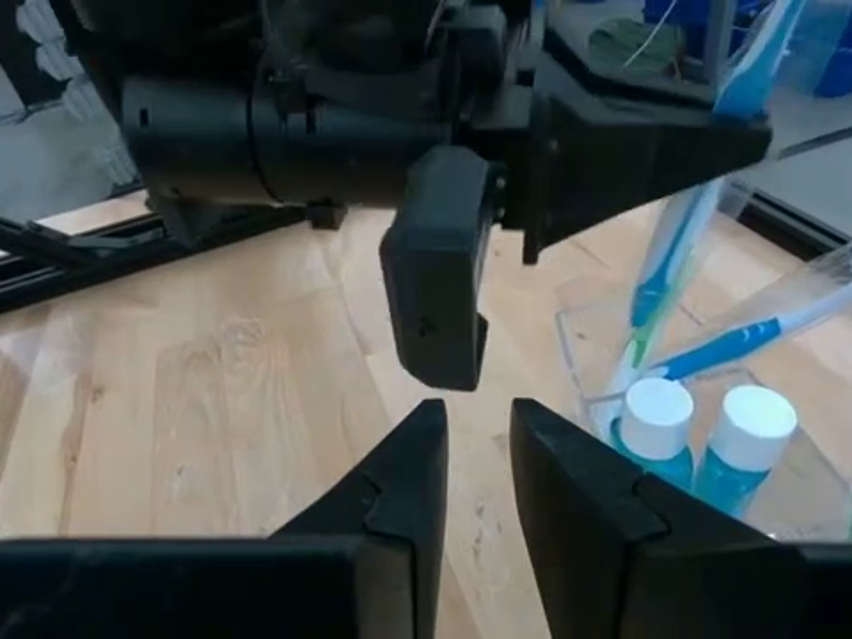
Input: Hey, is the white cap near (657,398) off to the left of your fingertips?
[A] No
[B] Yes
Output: [A] No
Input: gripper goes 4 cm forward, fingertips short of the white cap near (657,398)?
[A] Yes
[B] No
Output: [A] Yes
